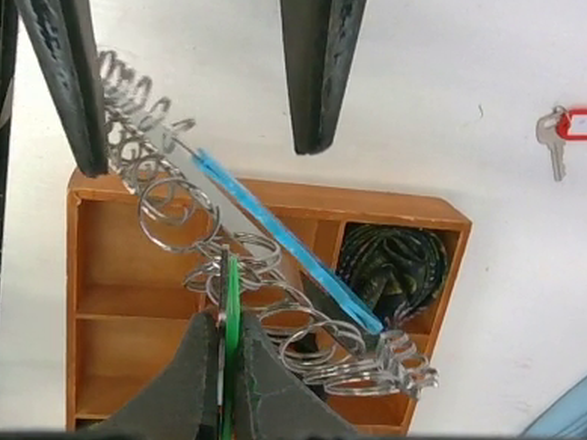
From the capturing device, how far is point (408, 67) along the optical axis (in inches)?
15.81

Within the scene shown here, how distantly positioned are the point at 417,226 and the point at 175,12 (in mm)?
202

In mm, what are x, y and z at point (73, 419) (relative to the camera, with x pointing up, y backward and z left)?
(-142, -397, 156)

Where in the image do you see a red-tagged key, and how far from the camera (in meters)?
(577, 124), 0.439 meters

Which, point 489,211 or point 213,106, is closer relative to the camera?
point 213,106

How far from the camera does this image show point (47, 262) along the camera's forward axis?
403 mm

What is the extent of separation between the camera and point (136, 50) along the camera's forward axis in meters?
0.364

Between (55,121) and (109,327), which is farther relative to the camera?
(109,327)

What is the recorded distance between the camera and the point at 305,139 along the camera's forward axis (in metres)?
0.119

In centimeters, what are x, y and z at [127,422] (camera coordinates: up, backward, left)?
(-2.8, -7.8, 2.3)

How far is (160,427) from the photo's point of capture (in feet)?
0.250

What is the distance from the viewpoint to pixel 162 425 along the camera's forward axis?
0.252ft

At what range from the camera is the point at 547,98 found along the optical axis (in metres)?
0.430

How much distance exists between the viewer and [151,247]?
0.409 meters

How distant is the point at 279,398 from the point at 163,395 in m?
0.018

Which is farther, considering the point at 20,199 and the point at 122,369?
the point at 122,369

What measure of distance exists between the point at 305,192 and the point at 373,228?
0.167ft

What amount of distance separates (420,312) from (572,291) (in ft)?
0.494
